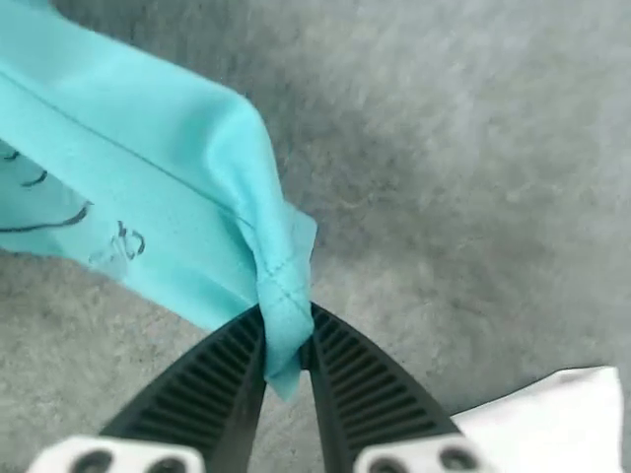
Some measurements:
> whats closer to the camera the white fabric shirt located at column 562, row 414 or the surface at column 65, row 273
Closer: the surface at column 65, row 273
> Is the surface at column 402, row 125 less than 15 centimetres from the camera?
no
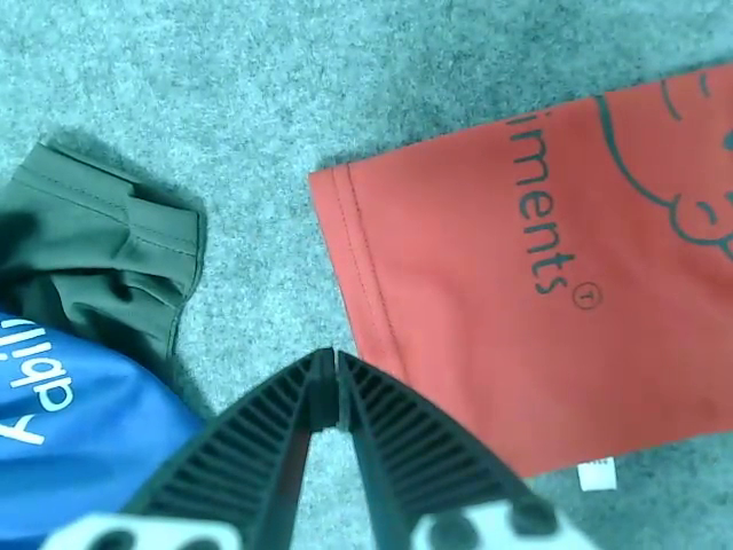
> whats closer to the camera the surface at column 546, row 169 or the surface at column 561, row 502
Closer: the surface at column 546, row 169
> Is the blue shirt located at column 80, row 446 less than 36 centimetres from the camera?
yes
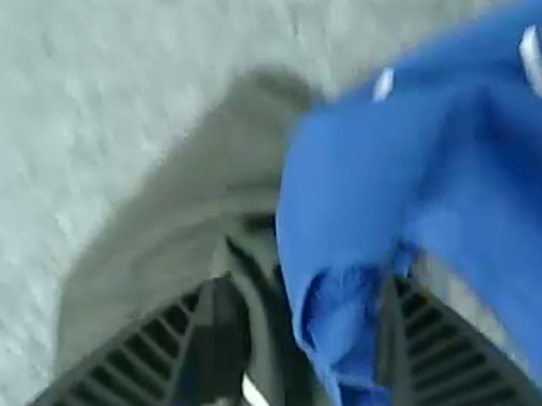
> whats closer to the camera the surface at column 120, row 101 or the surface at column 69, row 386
Closer: the surface at column 69, row 386
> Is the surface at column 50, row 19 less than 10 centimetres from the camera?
no
